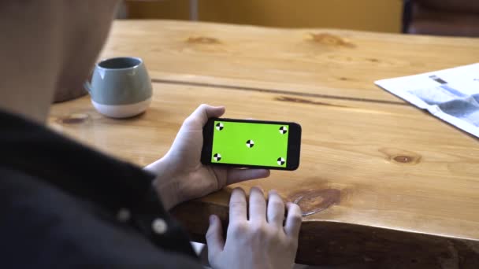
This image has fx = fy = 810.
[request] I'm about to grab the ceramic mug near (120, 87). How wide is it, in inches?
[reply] about 4 in
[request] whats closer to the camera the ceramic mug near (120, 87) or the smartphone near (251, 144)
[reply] the smartphone
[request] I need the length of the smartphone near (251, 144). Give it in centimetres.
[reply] about 14 cm
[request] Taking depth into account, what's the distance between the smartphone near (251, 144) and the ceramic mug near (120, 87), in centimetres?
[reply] about 29 cm
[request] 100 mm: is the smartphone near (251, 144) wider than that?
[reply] no
